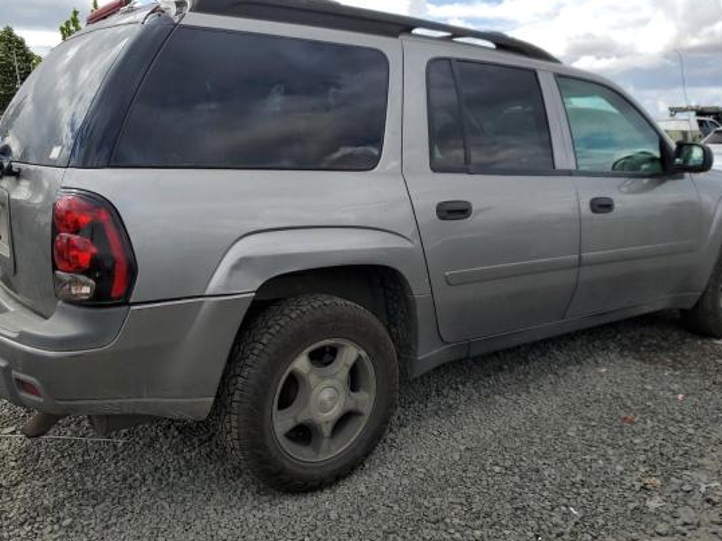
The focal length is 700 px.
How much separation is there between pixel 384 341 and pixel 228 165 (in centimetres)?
93

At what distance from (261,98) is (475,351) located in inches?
62.8

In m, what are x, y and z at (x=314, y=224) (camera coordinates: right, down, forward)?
(-0.17, -0.17, 2.58)

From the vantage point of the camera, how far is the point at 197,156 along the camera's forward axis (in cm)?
238

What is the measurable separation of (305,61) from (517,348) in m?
2.44

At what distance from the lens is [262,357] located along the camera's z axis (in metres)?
2.48

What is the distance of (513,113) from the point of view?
3.45 meters

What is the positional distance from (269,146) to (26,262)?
3.12ft

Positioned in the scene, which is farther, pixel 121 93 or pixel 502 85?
pixel 502 85

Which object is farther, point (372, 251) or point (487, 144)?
point (487, 144)

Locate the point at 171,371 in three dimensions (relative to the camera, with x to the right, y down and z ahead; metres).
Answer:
(-0.64, 0.34, 2.36)

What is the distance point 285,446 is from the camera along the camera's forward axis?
265cm

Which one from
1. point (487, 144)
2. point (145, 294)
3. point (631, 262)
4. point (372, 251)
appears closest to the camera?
point (145, 294)

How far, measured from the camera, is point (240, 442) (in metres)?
2.51

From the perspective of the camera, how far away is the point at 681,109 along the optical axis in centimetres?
2292

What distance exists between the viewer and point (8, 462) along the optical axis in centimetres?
295

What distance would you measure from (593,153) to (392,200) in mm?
1535

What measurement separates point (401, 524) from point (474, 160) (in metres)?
1.61

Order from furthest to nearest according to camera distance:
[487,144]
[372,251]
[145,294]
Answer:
[487,144] → [372,251] → [145,294]

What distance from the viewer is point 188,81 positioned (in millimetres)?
2417

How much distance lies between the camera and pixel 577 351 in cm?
442

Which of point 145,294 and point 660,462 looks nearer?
point 145,294

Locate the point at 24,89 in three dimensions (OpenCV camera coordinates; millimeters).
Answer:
(-1505, -811, 3110)
